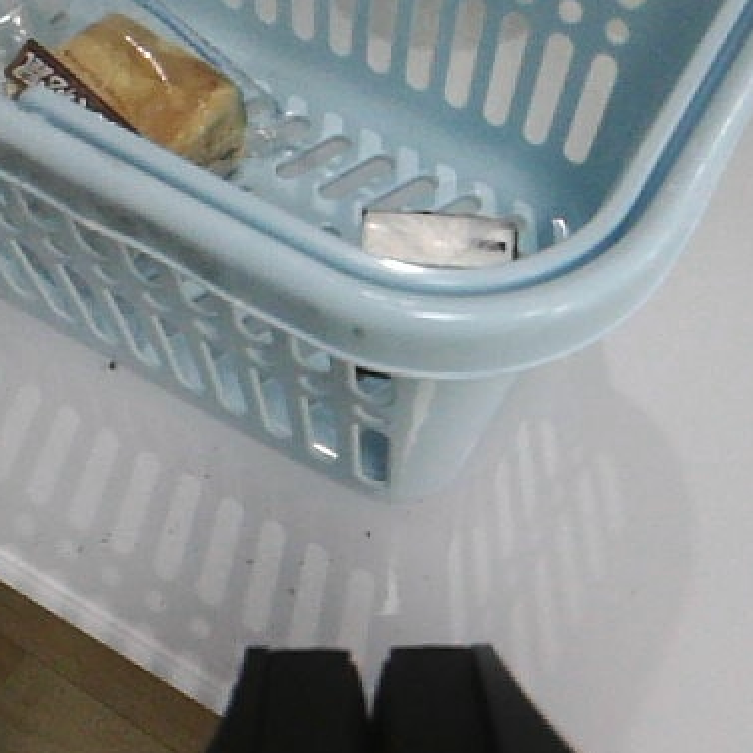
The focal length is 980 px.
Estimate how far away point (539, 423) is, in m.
0.396
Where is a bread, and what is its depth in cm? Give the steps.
Location: (161, 87)
Opposite edges: (74, 38), (244, 140)
Span in pixels = √((244 - 74)² + (140 - 38)²) = 198 px
Physical span ≈ 7.9 cm
Distance from the camera = focal length · physical span / span in pixels = 980 · 7.9 / 198 = 39.1 cm
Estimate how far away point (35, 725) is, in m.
1.127
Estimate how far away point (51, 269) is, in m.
0.338
